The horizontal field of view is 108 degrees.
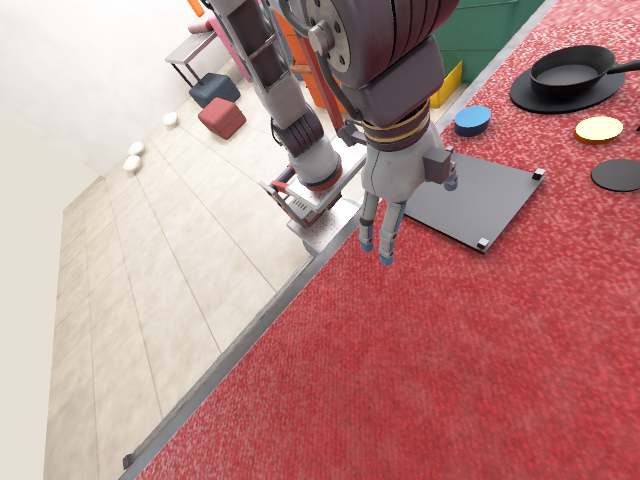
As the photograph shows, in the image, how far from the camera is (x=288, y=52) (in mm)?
2959

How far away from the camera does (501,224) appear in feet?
1.748

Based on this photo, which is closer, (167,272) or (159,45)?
(167,272)

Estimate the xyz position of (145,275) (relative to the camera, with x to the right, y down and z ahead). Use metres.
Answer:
(-1.952, 0.397, 2.593)

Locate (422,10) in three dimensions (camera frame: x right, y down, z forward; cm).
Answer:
(5.7, -12.9, 13.0)

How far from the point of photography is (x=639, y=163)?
48.9 cm

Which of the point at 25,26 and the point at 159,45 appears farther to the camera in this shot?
the point at 159,45

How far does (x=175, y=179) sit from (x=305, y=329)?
12.143 ft

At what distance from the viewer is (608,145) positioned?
53.4cm

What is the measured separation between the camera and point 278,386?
57.8cm

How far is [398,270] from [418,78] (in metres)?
0.484

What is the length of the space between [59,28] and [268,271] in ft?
17.667

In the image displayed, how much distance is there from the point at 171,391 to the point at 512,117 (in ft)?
8.164

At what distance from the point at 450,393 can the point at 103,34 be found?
6.453m

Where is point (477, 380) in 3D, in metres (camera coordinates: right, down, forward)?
(0.297, 0.265, 0.437)

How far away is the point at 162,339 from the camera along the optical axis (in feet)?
6.668

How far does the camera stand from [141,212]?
3382mm

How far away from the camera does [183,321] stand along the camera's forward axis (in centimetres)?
203.2

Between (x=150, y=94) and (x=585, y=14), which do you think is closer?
(x=585, y=14)

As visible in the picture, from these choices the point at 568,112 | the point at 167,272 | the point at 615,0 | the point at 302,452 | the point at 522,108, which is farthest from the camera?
the point at 167,272

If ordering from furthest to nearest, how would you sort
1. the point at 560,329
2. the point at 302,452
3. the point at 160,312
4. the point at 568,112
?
1. the point at 160,312
2. the point at 568,112
3. the point at 302,452
4. the point at 560,329

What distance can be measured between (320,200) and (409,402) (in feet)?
2.006

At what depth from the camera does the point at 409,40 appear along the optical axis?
0.467 feet
